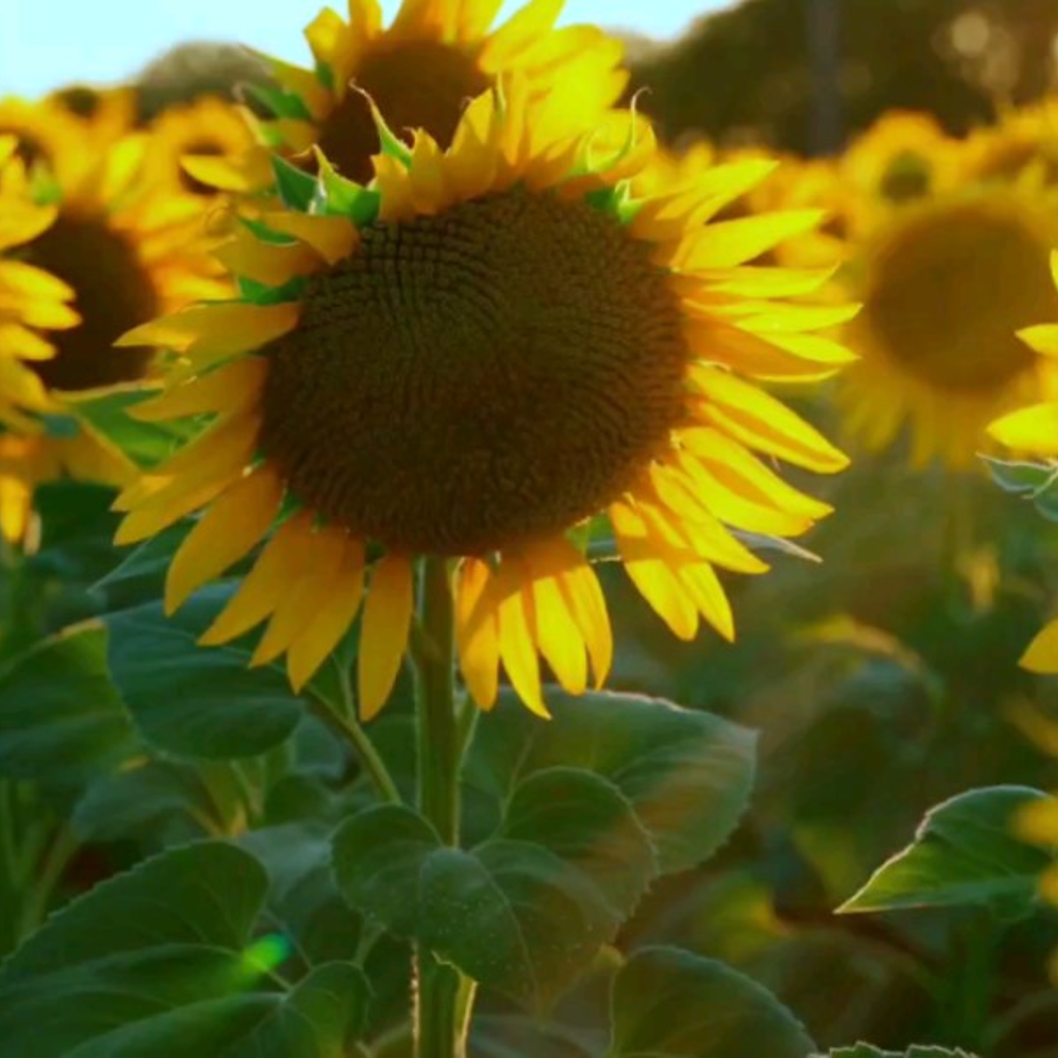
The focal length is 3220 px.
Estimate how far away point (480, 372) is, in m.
1.064
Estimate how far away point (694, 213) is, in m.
1.115
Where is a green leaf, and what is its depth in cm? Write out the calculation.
Pixel: (508, 884)
Edge pixels: (340, 888), (651, 877)
Size in the image = √((651 − 340)² + (888 − 877)²) = 311 px
True size ≈ 10.0 cm
Distance = focal length × true size ÷ size in the image = 3220 × 10.0 ÷ 311 = 103.5 cm
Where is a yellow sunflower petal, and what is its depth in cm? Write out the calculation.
Pixel: (384, 631)
Edge pixels: (366, 722), (398, 555)
Size in the image = √((398 − 366)² + (722 − 555)²) = 170 px
True size ≈ 5.9 cm
Distance = focal length × true size ÷ size in the image = 3220 × 5.9 ÷ 170 = 111.8 cm
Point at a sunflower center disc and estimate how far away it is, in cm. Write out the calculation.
Pixel: (476, 375)
Edge pixels: (267, 455), (675, 302)
Size in the image = √((675 − 267)² + (455 − 302)²) = 436 px
True size ≈ 14.6 cm
Distance = focal length × true size ÷ size in the image = 3220 × 14.6 ÷ 436 = 107.8 cm
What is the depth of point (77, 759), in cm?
131.8
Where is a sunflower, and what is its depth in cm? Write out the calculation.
Pixel: (490, 398)
Edge pixels: (124, 529), (820, 278)
Size in the image = √((820 − 124)² + (529 − 278)²) = 740 px
True size ≈ 25.1 cm
Distance = focal length × true size ÷ size in the image = 3220 × 25.1 ÷ 740 = 109.2 cm
